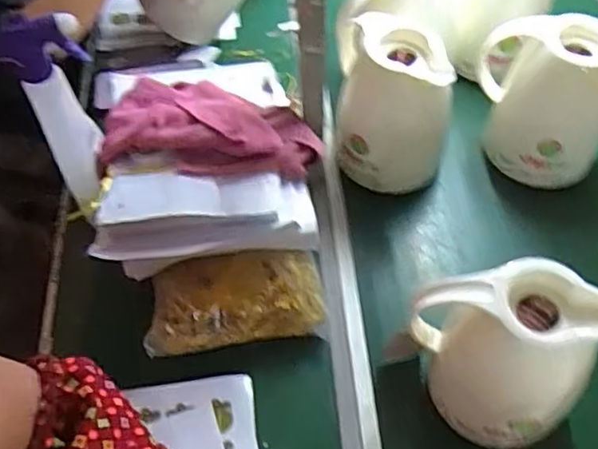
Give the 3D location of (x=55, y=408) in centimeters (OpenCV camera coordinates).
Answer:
(-13.3, 10.1, 35.0)

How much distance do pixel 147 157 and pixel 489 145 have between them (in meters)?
0.419

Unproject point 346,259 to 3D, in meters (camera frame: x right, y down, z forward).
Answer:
(0.053, 0.039, 0.705)

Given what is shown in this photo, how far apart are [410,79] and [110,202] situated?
333 mm

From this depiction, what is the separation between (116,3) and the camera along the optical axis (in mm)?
880

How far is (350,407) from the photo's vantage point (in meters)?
0.655

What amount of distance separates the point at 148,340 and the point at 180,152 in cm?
19.7

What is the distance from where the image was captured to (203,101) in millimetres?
672

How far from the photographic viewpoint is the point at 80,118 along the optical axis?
65.4cm

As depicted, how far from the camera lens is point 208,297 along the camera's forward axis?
25.57 inches

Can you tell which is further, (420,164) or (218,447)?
(420,164)

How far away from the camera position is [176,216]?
629mm

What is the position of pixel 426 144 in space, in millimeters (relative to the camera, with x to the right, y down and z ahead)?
(142, -89, 689)

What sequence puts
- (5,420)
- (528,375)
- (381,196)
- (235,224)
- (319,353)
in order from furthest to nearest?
(381,196)
(319,353)
(235,224)
(528,375)
(5,420)

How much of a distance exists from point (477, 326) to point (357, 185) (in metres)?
0.289

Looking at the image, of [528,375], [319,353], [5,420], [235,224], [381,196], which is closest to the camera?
[5,420]

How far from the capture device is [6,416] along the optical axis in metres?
0.338

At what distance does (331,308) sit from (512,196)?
30.2cm

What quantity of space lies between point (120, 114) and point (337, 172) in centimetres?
26.3

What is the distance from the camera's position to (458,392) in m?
0.602

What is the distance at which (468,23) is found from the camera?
0.772m

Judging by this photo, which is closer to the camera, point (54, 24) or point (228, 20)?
point (54, 24)

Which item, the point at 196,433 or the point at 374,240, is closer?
the point at 196,433
